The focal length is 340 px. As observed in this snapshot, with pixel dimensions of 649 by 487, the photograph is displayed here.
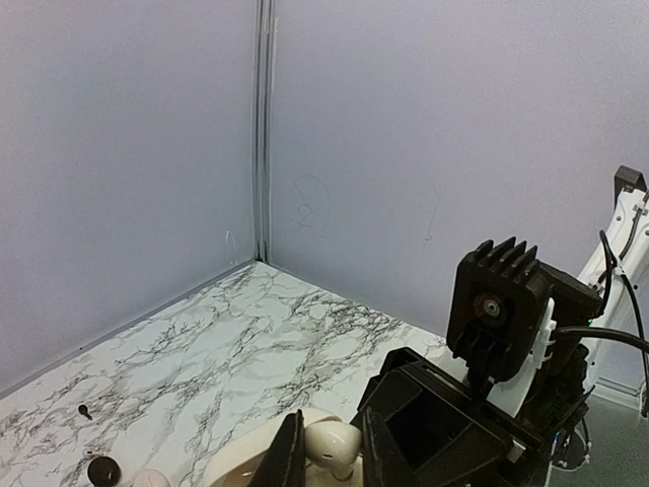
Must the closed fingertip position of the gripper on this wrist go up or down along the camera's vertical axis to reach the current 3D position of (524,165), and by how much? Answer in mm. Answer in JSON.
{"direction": "up", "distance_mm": 202}

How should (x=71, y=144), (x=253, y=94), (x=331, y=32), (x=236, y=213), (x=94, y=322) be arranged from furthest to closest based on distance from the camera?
(x=236, y=213) → (x=253, y=94) → (x=331, y=32) → (x=94, y=322) → (x=71, y=144)

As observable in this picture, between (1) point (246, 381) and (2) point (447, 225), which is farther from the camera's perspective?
(2) point (447, 225)

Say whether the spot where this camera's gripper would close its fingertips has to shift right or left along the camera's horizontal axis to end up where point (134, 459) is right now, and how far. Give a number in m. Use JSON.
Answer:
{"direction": "left", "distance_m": 0.279}

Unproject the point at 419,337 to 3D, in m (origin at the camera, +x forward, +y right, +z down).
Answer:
(0.659, 0.178, 0.174)

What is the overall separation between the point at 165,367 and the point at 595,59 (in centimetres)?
91.1

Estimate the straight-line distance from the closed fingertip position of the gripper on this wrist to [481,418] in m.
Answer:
0.082

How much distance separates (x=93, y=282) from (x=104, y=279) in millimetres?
25

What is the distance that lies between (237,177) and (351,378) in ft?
1.785

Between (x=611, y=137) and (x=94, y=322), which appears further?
(x=94, y=322)

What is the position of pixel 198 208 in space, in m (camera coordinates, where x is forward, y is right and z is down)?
(0.740, -0.303, -0.096)

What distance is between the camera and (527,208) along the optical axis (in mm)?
547

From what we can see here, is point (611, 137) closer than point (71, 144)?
Yes

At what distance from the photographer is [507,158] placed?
54.0cm

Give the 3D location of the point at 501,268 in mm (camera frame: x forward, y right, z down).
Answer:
(110, 60, 6)

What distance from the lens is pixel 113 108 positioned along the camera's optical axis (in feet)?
1.630

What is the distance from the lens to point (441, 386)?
154 mm

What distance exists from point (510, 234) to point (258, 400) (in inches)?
20.88

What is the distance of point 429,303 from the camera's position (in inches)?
28.62

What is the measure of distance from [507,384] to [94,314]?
2.346 ft

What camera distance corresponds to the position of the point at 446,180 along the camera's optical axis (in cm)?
62.0

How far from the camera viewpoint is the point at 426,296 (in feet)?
2.386

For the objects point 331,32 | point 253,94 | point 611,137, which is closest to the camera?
point 611,137

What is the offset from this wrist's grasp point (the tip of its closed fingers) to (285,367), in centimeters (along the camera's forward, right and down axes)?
(48.0, -8.0, 15.2)

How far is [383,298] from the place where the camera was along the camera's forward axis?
0.794 m

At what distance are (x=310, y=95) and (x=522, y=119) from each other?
45.2 centimetres

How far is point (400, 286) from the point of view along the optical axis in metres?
0.757
